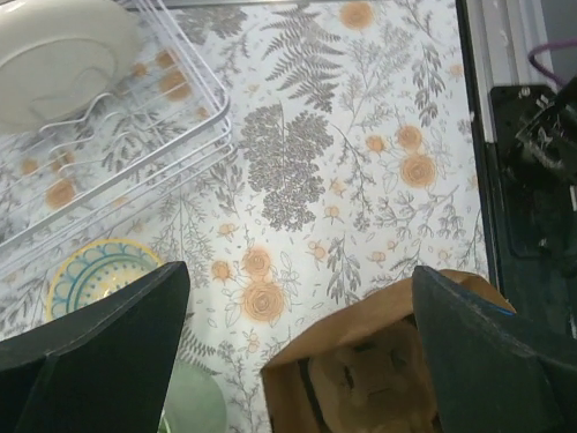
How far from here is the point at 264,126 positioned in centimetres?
52.7

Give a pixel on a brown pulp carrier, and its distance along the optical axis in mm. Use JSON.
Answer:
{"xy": [372, 400], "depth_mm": 401}

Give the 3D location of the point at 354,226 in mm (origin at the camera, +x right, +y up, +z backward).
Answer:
(72, -11, -486)

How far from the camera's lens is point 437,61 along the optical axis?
532 mm

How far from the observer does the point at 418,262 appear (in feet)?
1.54

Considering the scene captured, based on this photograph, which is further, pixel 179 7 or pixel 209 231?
pixel 179 7

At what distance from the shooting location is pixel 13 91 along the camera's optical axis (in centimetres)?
43.1

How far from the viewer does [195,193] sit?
511 mm

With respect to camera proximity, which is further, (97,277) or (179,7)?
(179,7)

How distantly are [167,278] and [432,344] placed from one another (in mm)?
77

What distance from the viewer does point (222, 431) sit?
43.0 cm

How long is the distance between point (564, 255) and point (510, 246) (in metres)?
0.05

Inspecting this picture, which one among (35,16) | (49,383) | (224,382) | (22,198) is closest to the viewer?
(49,383)

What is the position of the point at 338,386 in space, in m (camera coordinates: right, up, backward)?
(0.046, -0.153, -0.406)

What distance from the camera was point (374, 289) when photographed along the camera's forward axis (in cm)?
46.5

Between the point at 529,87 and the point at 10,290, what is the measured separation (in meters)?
0.62

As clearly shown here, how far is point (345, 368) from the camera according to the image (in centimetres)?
41.0

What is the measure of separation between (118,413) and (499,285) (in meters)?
0.44
